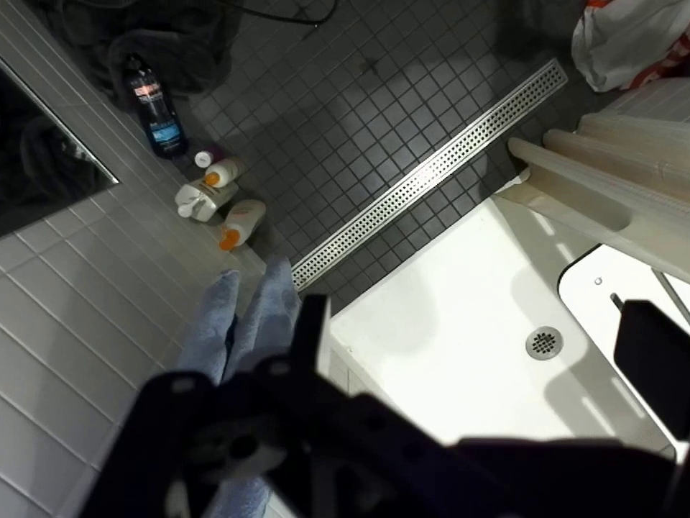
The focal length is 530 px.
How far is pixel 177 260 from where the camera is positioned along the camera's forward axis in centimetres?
110.1

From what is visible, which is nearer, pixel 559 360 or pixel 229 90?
pixel 229 90

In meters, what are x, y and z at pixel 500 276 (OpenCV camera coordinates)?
(0.453, 0.051, 1.506)

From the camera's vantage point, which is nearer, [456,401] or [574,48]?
[574,48]

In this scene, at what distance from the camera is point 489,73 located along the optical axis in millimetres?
1316

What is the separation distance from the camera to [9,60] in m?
1.070

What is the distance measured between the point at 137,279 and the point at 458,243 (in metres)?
0.870

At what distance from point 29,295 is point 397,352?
1.093m

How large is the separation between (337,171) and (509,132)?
0.466m

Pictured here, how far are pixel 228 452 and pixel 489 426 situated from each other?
1.722 metres

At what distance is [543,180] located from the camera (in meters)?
1.258

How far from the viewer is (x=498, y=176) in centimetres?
140.3

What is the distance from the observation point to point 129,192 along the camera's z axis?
1127mm

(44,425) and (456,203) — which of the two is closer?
(44,425)

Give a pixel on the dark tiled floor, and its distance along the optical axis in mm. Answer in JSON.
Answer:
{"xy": [348, 137], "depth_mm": 1391}

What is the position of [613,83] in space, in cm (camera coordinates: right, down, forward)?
(67.0, -43.7, 127.6)

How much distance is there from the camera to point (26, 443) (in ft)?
1.884

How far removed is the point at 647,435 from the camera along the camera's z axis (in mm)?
1663
